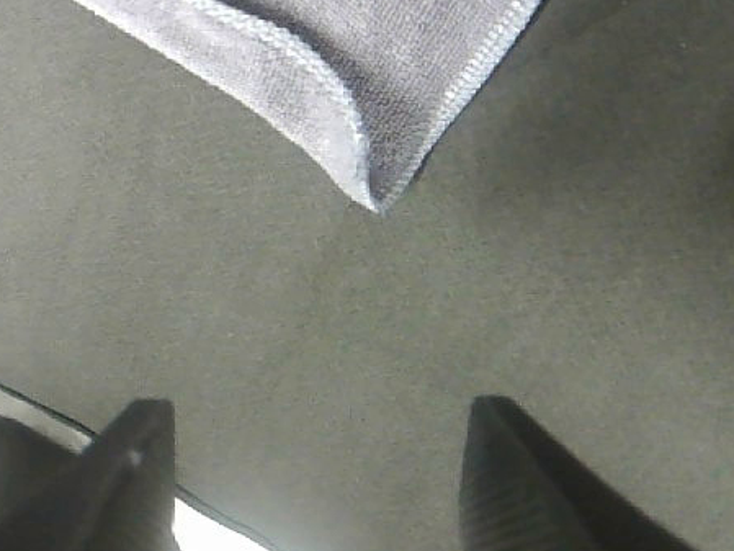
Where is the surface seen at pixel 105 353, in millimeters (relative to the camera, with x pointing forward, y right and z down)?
(273, -88, 27)

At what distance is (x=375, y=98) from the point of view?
202 mm

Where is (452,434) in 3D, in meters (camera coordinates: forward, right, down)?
(0.249, 0.025, 0.047)

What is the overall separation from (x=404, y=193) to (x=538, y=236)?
0.116 feet

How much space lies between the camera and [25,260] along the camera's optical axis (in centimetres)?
26.3

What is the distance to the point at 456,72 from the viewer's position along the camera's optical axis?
19.3cm

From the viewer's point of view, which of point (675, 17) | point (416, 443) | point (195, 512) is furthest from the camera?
point (195, 512)

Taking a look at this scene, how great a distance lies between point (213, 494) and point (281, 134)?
14.4 cm

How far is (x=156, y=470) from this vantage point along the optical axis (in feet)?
0.342

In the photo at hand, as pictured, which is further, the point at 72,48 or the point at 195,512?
the point at 195,512

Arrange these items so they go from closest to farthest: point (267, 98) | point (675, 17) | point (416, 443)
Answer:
point (675, 17)
point (267, 98)
point (416, 443)

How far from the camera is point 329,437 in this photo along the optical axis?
0.864ft

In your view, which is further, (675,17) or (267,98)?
(267,98)

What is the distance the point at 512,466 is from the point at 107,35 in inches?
6.62

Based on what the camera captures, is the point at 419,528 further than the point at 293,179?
Yes

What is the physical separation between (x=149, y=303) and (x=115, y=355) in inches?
1.13

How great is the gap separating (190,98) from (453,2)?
75 mm

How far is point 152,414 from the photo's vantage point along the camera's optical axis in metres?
0.108

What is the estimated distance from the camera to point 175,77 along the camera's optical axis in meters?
0.214

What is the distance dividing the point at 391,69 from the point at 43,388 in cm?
17.9

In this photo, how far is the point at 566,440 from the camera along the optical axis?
9.36 inches

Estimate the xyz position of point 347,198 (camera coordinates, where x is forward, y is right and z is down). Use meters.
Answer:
(0.218, -0.005, -0.021)

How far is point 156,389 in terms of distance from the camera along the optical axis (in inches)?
10.82
